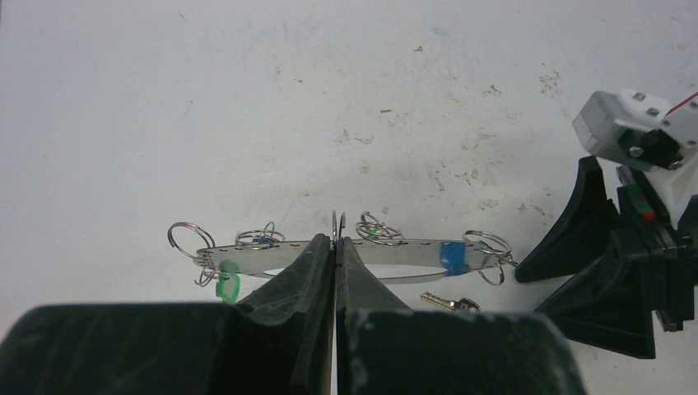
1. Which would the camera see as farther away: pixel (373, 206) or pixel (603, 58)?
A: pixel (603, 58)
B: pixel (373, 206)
A
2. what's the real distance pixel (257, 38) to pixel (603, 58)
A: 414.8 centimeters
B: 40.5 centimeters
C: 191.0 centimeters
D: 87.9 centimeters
B
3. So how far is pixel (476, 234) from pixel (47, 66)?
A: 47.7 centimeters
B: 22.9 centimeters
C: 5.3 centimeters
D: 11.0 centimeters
A
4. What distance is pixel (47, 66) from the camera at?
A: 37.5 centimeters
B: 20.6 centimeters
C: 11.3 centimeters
A
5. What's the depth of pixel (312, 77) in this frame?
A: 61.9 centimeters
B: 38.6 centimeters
B
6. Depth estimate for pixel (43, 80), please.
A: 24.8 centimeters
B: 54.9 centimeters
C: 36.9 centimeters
C
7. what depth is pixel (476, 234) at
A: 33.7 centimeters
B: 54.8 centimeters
A
